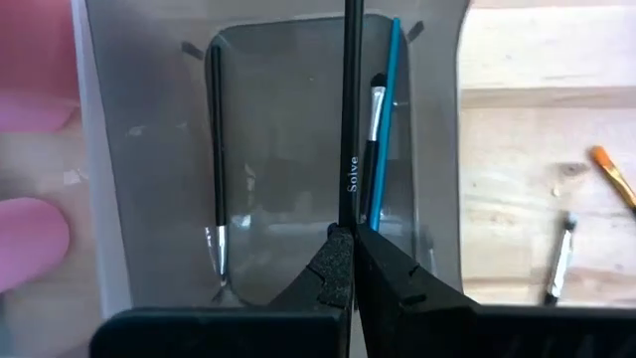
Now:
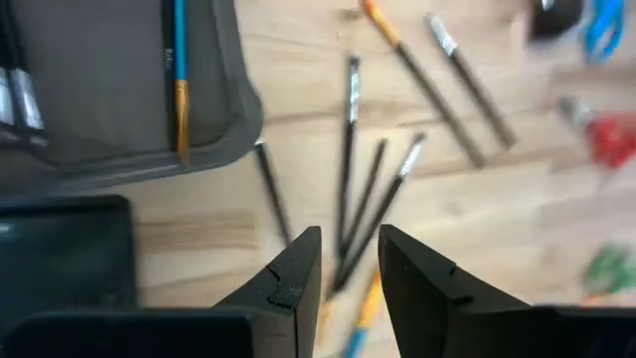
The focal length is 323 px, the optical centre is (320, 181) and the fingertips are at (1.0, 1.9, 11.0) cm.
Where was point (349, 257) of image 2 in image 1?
out of view
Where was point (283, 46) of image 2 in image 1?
[482, 204]
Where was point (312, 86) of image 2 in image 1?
[513, 248]
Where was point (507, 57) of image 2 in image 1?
out of view
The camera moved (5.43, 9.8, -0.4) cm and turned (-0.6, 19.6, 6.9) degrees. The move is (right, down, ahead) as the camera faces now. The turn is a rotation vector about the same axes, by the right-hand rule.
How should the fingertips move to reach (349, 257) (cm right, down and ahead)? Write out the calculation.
In image 1: out of view, so can't triangulate
Depth ≈ 25.3 cm
Right of the camera = (x - centre x) * depth / focal length = (349 - 320) * 25.3 / 323 = 2.3 cm
Down from the camera = (y - centre y) * depth / focal length = (257 - 181) * 25.3 / 323 = 6.0 cm
Offset = (right, down, depth) - fingertips = (2.3, 6.0, 25.3) - (1.0, 1.9, 11.0) = (1.3, 4.1, 14.3) cm
Is that point where the fingertips would close? no
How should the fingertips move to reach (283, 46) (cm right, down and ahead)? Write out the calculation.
In image 1: (482, 204)
Lens distortion: small
With the camera's turn undone = (482, 204) rotated by (0.6, -19.6, -6.9) degrees = (361, 187)
Parallax in y = 187 - 46 = 141 px
Pixels from centre = 187 - 181 = 6 px
Depth = (focal length * move down - pixels from centre * move ahead) / parallax = (323 * 9.8 - 6 * (-0.4)) / 141 = (3165.4 - (-2.4)) / 141 = 3167.8 / 141 = 22.5 cm
Right of the camera = (x - centre x) * depth / focal length = (283 - 320) * 22.5 / 323 = -2.6 cm
Down from the camera = (y - centre y) * depth / focal length = (46 - 181) * 22.5 / 323 = -9.4 cm
Offset = (right, down, depth) - fingertips = (-2.6, -9.4, 22.5) - (1.0, 1.9, 11.0) = (-3.6, -11.3, 11.5) cm
Is that point where the fingertips would close? no
